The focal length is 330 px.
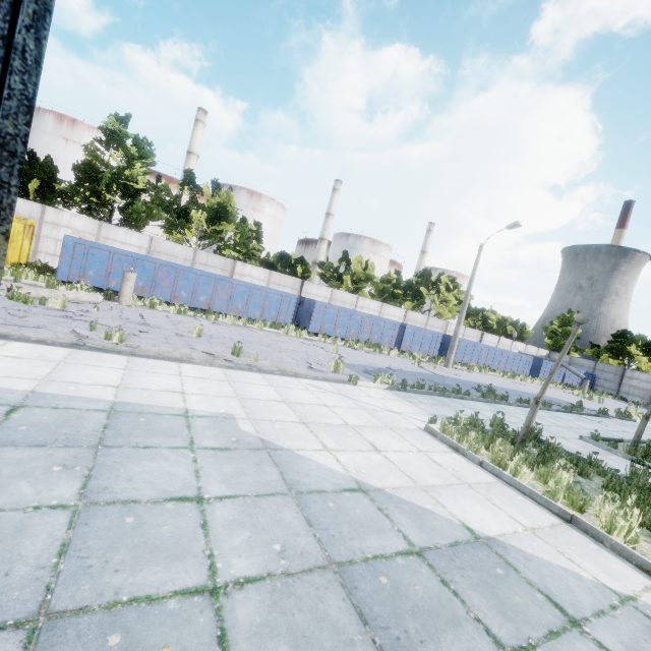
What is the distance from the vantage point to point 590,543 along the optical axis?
4305 mm

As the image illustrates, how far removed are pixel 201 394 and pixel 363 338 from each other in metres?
17.7

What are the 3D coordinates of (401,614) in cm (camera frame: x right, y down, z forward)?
(59, 225, 253)

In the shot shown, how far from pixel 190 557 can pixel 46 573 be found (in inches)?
35.6

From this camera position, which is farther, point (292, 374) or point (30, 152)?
point (30, 152)

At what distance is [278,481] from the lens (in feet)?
12.7

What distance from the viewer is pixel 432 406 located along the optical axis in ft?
32.5

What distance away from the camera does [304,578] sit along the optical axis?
263 cm

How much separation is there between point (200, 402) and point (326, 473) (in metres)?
2.61

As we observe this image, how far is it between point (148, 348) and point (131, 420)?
426 cm

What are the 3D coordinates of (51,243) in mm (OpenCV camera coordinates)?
(-16883, -5043, 20047)

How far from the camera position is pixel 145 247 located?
73.1 ft

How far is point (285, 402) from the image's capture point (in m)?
6.80

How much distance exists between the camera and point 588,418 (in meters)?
15.6

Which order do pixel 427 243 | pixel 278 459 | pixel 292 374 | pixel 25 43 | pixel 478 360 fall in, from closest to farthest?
pixel 25 43
pixel 278 459
pixel 292 374
pixel 478 360
pixel 427 243

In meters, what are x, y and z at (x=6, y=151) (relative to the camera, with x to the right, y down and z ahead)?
(-0.82, -0.45, 0.84)

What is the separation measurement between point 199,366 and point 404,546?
599cm

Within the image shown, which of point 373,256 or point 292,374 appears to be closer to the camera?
point 292,374

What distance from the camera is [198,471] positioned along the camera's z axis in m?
3.68

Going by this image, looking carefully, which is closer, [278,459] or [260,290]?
[278,459]

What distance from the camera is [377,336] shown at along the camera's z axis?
2355 centimetres

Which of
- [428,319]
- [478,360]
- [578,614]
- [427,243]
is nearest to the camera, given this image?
[578,614]

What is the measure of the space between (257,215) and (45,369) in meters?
52.6
